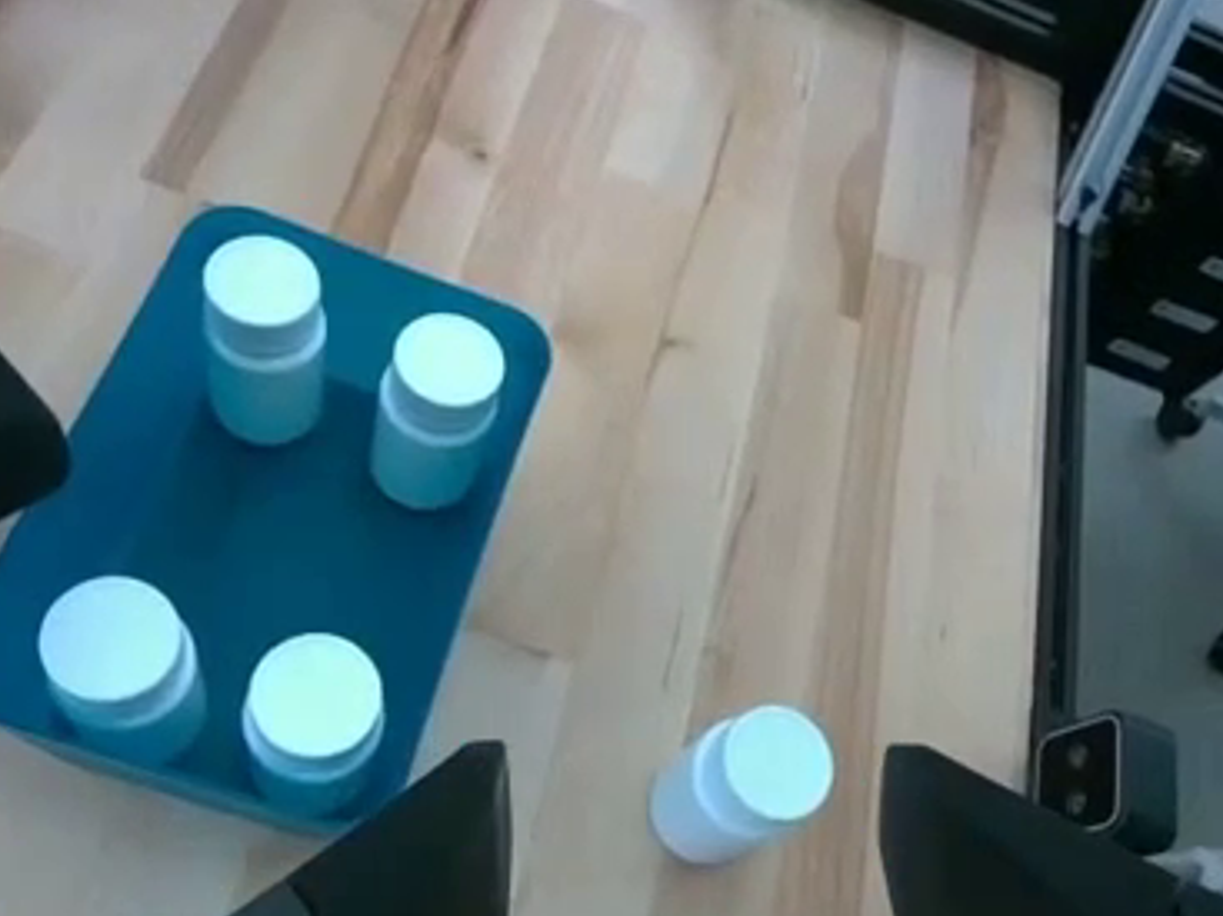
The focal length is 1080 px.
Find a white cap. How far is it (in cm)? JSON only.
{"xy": [264, 274], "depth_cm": 34.1}
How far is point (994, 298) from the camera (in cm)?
53.1
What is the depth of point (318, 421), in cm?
40.1
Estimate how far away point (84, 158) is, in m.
0.42
